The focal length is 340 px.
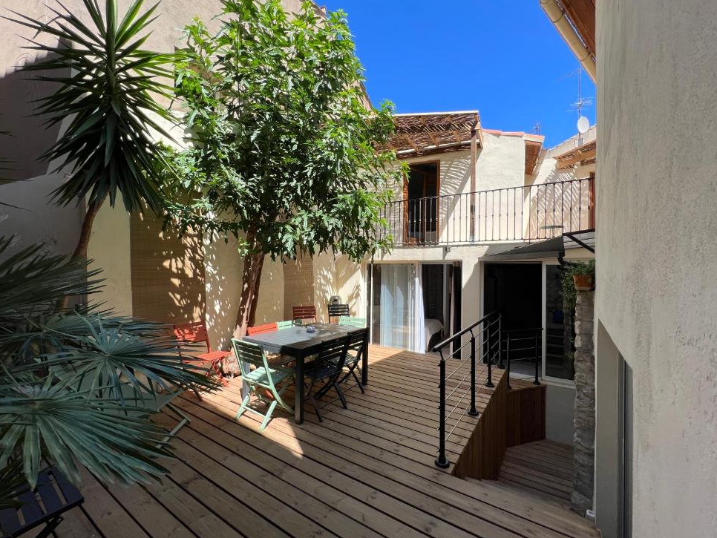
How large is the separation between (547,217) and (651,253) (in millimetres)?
8473

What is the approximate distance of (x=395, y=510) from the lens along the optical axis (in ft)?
8.68

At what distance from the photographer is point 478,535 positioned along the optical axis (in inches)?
94.3

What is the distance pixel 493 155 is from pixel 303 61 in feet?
18.5

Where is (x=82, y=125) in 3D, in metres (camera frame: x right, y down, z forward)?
(-2.70, -1.40, 3.29)

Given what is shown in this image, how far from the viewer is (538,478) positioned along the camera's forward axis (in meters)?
4.64

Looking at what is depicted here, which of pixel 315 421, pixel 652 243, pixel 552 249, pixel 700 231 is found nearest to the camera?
pixel 700 231

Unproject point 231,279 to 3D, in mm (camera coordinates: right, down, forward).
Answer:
(-2358, 191, 6323)

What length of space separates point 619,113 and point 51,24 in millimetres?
7091

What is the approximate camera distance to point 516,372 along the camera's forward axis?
22.3ft

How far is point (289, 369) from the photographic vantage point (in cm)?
417

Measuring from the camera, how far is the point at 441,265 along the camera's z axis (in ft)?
26.2

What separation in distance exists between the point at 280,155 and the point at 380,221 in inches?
70.2

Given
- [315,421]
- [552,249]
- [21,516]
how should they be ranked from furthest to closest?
[552,249] > [315,421] > [21,516]

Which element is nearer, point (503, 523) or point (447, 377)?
point (503, 523)

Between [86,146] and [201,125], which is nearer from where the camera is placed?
[86,146]

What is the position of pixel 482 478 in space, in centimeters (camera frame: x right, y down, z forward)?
(143, 244, 406)

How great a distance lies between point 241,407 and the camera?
163 inches

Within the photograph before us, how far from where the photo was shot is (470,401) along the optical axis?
14.7 feet

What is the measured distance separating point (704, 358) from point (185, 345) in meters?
2.57

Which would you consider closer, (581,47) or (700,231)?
(700,231)

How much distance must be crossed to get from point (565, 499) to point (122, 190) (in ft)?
20.0

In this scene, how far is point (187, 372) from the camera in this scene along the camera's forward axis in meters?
2.02
